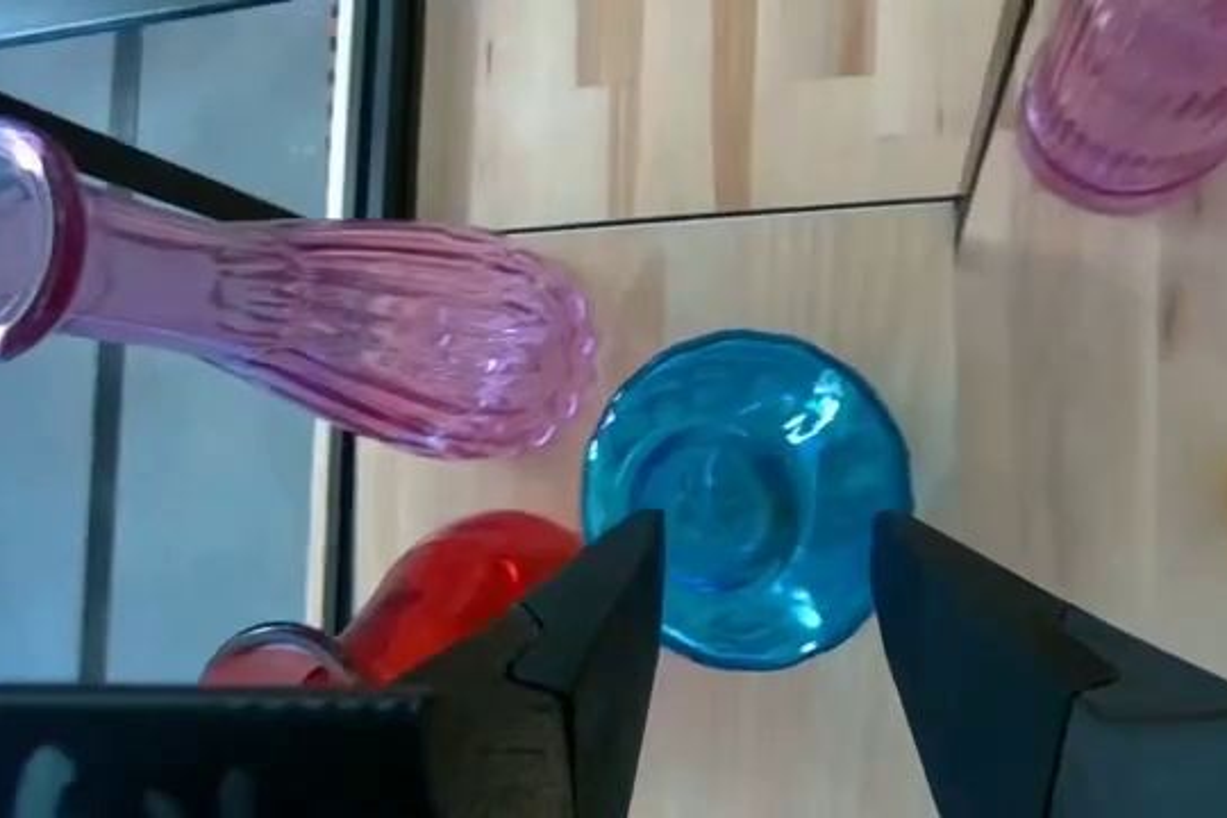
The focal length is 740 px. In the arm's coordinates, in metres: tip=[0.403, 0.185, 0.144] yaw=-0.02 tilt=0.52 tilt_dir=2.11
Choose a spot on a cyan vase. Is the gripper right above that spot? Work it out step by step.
Cyan vase: at (750, 498)
Going straight down, the gripper lands at: (801, 533)
Error right in the picture ~ -0.008 m
Error up in the picture ~ 0.007 m
Picture right, in the arm's axes = (cos(yaw), sin(yaw)) = (cos(-0.02), sin(-0.02)) = (1.000, -0.020)
Picture up, in the arm's axes = (-sin(yaw), cos(yaw)) = (0.020, 1.000)
Move = error right * picture right + error up * picture up = -0.008 * (1.000, -0.020) + 0.007 * (0.020, 1.000) = (-0.008, 0.007) m
New position = tip + move = (0.403, 0.185) + (-0.008, 0.007) = (0.395, 0.192) m
Distance to move = sqrt((-0.008)**2 + 0.007**2) = 0.011 m
Lined up (within 0.02 m)? 0.011 < 0.02, so yes
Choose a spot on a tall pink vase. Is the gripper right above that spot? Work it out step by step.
Tall pink vase: at (414, 341)
Going straight down, the gripper lands at: (801, 533)
Error right in the picture ~ -0.091 m
Error up in the picture ~ 0.041 m
Picture right, in the arm's axes = (cos(yaw), sin(yaw)) = (cos(-0.02), sin(-0.02)) = (1.000, -0.020)
Picture up, in the arm's axes = (-sin(yaw), cos(yaw)) = (0.020, 1.000)
Move = error right * picture right + error up * picture up = -0.091 * (1.000, -0.020) + 0.041 * (0.020, 1.000) = (-0.090, 0.043) m
New position = tip + move = (0.403, 0.185) + (-0.090, 0.043) = (0.313, 0.228) m
Distance to move = sqrt((-0.090)**2 + 0.043**2) = 0.100 m
Lined up (within 0.02 m)? 0.100 >= 0.02, so no
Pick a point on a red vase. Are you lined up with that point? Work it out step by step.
Red vase: at (446, 589)
Going straight down, the gripper lands at: (801, 533)
Error right in the picture ~ -0.091 m
Error up in the picture ~ -0.017 m
Picture right, in the arm's axes = (cos(yaw), sin(yaw)) = (cos(-0.02), sin(-0.02)) = (1.000, -0.020)
Picture up, in the arm's axes = (-sin(yaw), cos(yaw)) = (0.020, 1.000)
Move = error right * picture right + error up * picture up = -0.091 * (1.000, -0.020) + (-0.017) * (0.020, 1.000) = (-0.091, -0.015) m
New position = tip + move = (0.403, 0.185) + (-0.091, -0.015) = (0.312, 0.170) m
Distance to move = sqrt((-0.091)**2 + (-0.015)**2) = 0.092 m
Lined up (within 0.02 m)? 0.092 >= 0.02, so no
